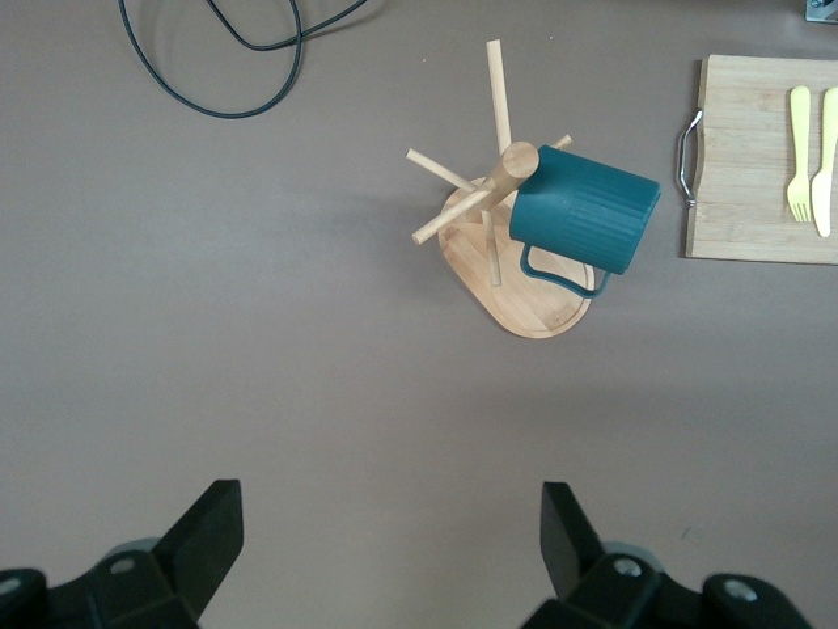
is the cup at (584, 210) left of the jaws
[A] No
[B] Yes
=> [A] No
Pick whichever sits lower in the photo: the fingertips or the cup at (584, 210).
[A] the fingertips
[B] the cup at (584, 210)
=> [A] the fingertips
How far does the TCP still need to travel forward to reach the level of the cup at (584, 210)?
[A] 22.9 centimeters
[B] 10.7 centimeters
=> [A] 22.9 centimeters
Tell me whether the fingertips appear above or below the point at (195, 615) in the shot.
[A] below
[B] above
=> [B] above
